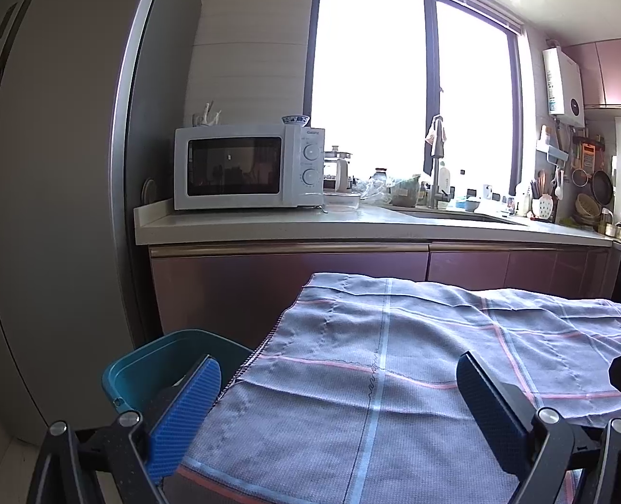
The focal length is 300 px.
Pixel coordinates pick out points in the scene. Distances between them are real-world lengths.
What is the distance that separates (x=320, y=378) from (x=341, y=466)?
3.79 inches

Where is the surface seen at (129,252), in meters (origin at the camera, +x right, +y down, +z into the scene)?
(-0.419, -0.005, 0.591)

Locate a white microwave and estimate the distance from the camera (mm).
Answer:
(249, 167), 800 mm

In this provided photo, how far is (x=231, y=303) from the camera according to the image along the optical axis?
2.223ft

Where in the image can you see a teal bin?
(153, 366)

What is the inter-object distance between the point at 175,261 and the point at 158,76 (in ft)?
1.79

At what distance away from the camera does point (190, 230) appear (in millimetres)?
619

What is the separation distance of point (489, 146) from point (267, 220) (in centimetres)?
153.2

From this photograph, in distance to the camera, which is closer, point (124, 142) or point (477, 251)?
point (124, 142)

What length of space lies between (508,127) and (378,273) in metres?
1.58

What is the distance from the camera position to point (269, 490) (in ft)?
0.46

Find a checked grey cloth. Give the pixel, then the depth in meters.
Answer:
(383, 394), 0.231 meters

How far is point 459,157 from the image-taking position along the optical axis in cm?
145.4

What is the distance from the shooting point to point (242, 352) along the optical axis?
386 millimetres

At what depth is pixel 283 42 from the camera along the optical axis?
103.4 cm

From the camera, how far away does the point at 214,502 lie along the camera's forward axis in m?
0.13

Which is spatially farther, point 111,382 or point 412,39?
point 412,39

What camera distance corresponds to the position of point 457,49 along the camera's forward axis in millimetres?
1277

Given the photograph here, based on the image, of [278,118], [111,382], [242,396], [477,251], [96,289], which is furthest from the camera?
[278,118]

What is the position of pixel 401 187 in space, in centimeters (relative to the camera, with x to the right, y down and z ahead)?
(37.9, -27.7, 118.6)
